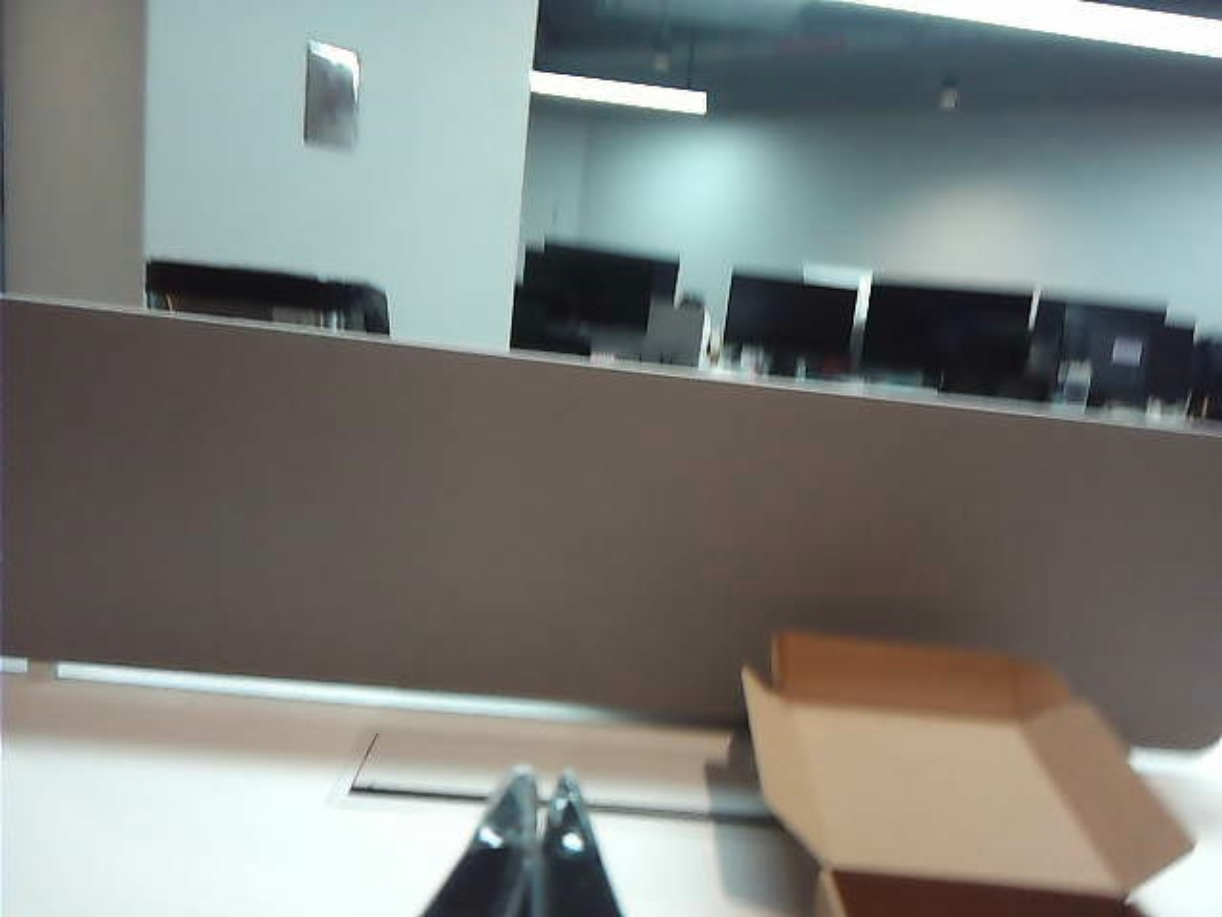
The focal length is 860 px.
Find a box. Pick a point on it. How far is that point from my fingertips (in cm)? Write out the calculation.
Where the fingertips would meet: pixel (542, 808), depth ≈ 9.5 cm
Box: pixel (955, 774), depth ≈ 65.5 cm
Ahead = object depth − fingertip depth = 65.5 − 9.5 = 56.0 cm
Right of the fingertips ≈ 25.6 cm
Down from the fingertips ≈ 19.8 cm
Distance = √(ahead² + right² + down²) = √(56.0² + 25.6² + 19.8²) = 64.7 cm
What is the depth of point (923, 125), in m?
5.10
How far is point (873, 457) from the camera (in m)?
0.76
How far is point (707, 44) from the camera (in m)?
5.26
